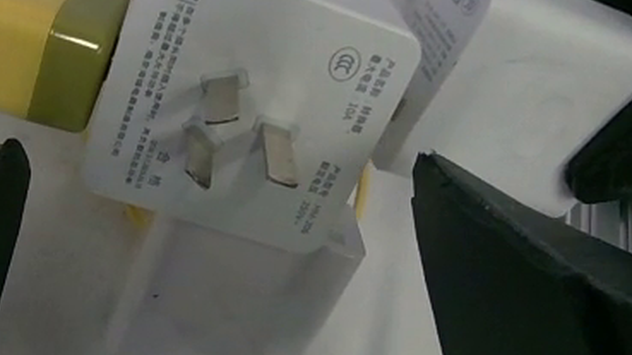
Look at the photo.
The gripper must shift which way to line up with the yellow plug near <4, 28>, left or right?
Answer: From what I can see, left.
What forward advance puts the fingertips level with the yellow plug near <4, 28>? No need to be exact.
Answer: About 1 centimetre.
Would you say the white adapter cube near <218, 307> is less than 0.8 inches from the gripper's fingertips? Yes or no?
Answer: No.
